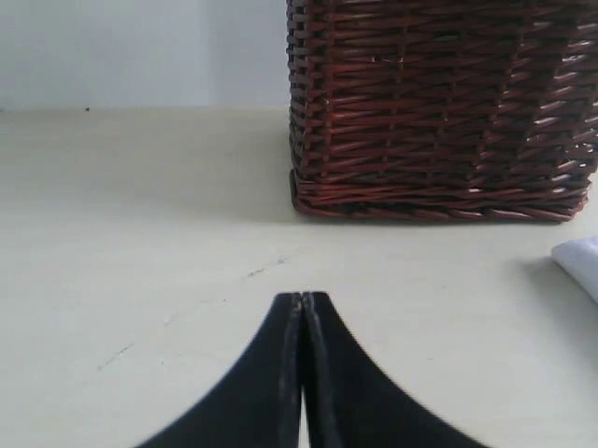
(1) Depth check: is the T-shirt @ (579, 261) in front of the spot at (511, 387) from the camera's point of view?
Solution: No.
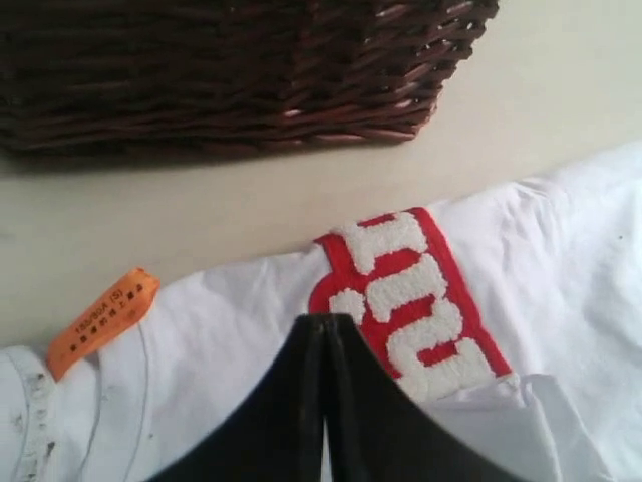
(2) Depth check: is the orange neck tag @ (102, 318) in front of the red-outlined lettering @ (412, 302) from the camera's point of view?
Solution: Yes.
